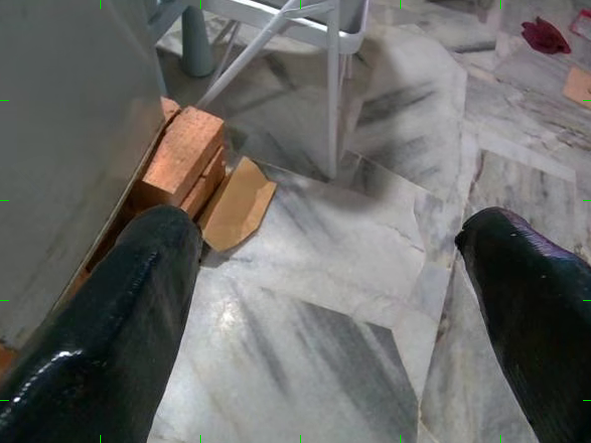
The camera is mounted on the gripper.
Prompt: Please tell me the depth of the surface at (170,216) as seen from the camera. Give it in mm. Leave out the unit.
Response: 91

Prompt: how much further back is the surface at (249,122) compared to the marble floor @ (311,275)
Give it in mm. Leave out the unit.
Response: 185

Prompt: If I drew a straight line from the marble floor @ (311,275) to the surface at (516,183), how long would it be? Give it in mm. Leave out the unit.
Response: 692

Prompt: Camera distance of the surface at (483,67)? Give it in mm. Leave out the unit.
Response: 1411

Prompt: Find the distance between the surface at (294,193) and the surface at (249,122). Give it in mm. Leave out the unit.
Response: 250

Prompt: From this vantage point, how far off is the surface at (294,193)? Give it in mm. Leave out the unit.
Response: 1011

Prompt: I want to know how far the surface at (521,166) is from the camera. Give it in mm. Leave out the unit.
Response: 1201

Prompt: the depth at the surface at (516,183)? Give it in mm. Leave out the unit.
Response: 1163

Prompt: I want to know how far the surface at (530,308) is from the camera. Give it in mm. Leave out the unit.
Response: 74

